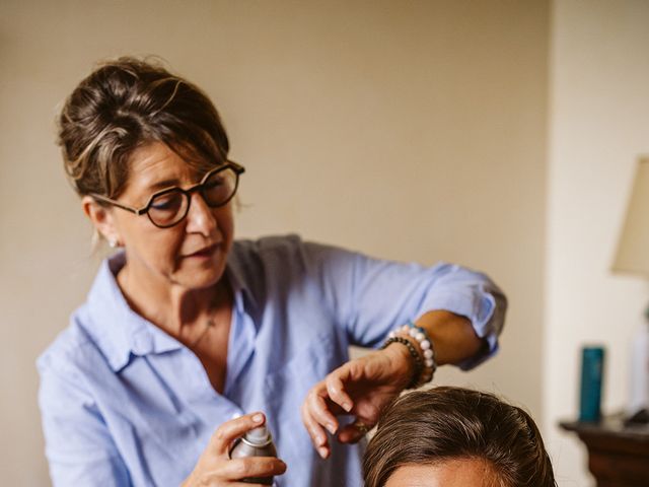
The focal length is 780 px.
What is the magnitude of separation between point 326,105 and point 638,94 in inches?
54.9

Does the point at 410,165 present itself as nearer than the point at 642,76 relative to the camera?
Yes

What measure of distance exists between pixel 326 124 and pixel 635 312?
60.7 inches

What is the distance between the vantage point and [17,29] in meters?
1.41

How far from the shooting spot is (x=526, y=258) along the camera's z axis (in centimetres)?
297

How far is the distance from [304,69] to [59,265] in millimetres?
834

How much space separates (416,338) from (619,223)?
1.98 metres

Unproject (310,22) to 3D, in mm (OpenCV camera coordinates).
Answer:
(-36, -574, 2018)

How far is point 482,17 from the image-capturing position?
266cm

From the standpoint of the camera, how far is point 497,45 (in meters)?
2.73

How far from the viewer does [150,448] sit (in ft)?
4.03

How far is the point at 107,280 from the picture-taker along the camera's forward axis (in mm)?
1309

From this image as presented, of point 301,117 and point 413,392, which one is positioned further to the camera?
point 301,117

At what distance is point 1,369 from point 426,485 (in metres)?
0.85

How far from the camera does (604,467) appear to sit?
92.7 inches

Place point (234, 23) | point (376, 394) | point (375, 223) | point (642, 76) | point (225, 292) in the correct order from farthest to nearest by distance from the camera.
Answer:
point (642, 76) → point (375, 223) → point (234, 23) → point (225, 292) → point (376, 394)

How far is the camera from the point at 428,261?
8.13ft

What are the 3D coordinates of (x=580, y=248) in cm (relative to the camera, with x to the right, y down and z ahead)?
(100, 2, 302)

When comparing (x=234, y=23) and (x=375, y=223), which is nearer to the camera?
(x=234, y=23)

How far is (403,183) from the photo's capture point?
7.74 feet

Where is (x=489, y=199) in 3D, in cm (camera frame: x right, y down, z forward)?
(58, -15, 271)

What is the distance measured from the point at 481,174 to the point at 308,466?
160 centimetres

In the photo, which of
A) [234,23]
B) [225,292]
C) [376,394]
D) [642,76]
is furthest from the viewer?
[642,76]
